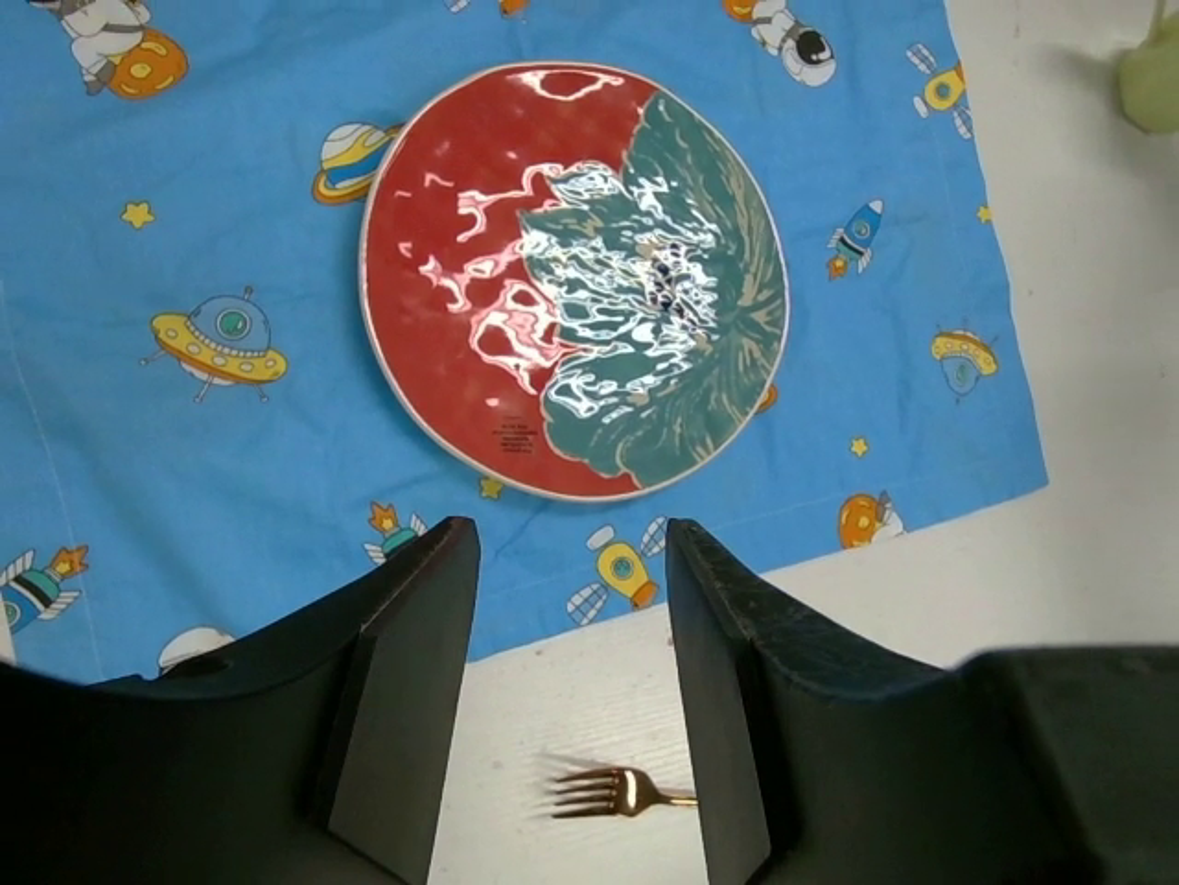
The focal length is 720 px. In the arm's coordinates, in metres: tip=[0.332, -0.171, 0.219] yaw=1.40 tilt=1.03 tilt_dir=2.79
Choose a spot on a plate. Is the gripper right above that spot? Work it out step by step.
Plate: at (575, 295)
Going straight down, the gripper lands at: (459, 533)
Gap right in the image ≈ 0.053 m
Gap up in the image ≈ 0.117 m
Image right, in the arm's axes = (cos(yaw), sin(yaw)) = (cos(1.40), sin(1.40)) = (0.170, 0.985)
Image up, in the arm's axes = (-sin(yaw), cos(yaw)) = (-0.985, 0.170)
Move = gap right × image right + gap up × image up = 0.053 × (0.170, 0.985) + 0.117 × (-0.985, 0.170) = (-0.106, 0.072) m
Goal = tip + move = (0.332, -0.171) + (-0.106, 0.072) = (0.226, -0.099) m
Length of the move = √((-0.106)² + 0.072²) = 0.128 m
Lined up (within 0.02 m)? 0.128 ≥ 0.02, so no
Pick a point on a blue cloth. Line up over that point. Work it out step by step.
Blue cloth: at (218, 511)
Going straight down, the gripper lands at: (459, 533)
Gap right in the image ≈ -0.106 m
Gap up in the image ≈ 0.010 m
Image right, in the arm's axes = (cos(yaw), sin(yaw)) = (cos(1.40), sin(1.40)) = (0.170, 0.985)
Image up, in the arm's axes = (-sin(yaw), cos(yaw)) = (-0.985, 0.170)
Move = gap right × image right + gap up × image up = -0.106 × (0.170, 0.985) + 0.010 × (-0.985, 0.170) = (-0.028, -0.103) m
Goal = tip + move = (0.332, -0.171) + (-0.028, -0.103) = (0.304, -0.274) m
Length of the move = √((-0.028)² + (-0.103)²) = 0.107 m
Lined up to begin with (within 0.02 m)? 0.107 ≥ 0.02, so no
